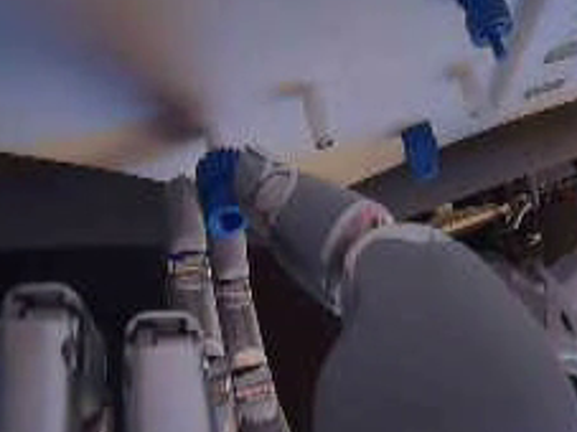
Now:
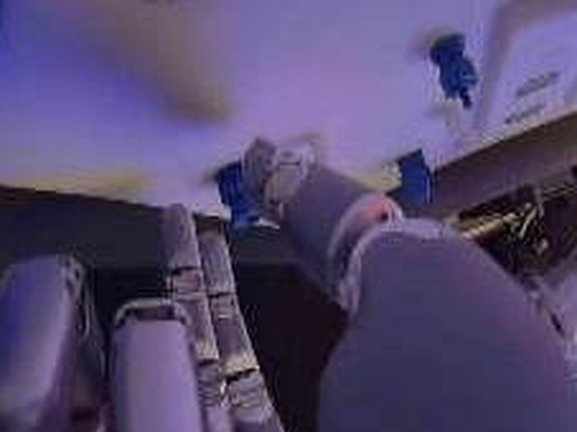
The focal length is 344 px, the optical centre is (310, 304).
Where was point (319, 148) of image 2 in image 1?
[313, 105]
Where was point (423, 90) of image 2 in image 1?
[443, 37]
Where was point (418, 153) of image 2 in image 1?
[425, 125]
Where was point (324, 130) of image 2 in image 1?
[320, 82]
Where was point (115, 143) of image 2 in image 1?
[57, 85]
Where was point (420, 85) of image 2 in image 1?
[441, 30]
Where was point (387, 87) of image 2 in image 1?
[400, 32]
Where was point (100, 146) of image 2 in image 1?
[38, 89]
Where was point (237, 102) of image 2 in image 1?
[211, 33]
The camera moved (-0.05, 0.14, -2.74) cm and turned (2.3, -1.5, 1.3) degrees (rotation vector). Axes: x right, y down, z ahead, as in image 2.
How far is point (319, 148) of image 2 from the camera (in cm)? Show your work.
Match in image 1: (313, 105)
Lens distortion: too large to triangulate
Estimated depth ~ 16.6 cm
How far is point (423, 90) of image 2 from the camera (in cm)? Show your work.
Match in image 1: (443, 37)
Lens distortion: too large to triangulate
Estimated depth ~ 14.0 cm
